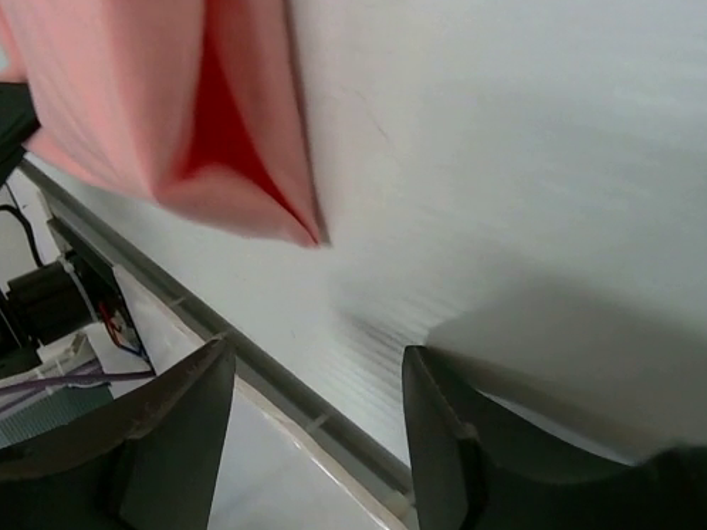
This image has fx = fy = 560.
The along-axis distance from the fingertips to the pink hem seen at (128, 76) works out to 41 mm.
The sideways correction needed to align the end effector with the pink hem seen at (128, 76) is 44 mm to the left.
